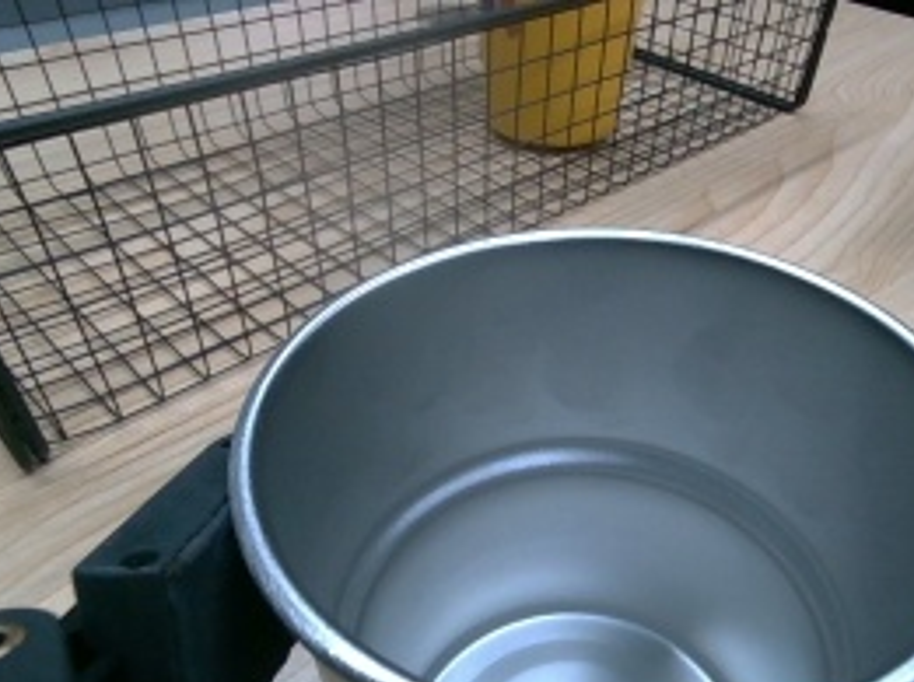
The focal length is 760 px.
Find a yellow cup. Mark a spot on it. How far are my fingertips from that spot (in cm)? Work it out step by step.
Where the fingertips would meet: pixel (583, 470), depth ≈ 11.4 cm
Yellow cup: pixel (558, 57), depth ≈ 30.0 cm
Ahead = object depth - fingertip depth = 30.0 - 11.4 = 18.6 cm
Right of the fingertips ≈ 0.6 cm
Down from the fingertips ≈ -15.1 cm
Distance = √(ahead² + right² + down²) = √(18.6² + 0.6² + (-15.1)²) = 24.0 cm
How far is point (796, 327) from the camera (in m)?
0.091
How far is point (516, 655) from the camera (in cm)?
12.9
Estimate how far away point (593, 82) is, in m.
0.305
